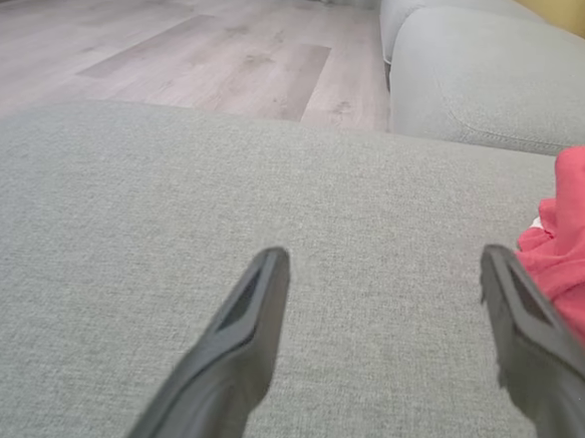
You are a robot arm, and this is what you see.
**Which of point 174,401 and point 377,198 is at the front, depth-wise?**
point 174,401

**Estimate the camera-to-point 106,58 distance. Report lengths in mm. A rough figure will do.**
1841

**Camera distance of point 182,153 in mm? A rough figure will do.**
384

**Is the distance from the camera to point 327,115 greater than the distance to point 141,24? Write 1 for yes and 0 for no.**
0

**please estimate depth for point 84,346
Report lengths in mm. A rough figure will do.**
225

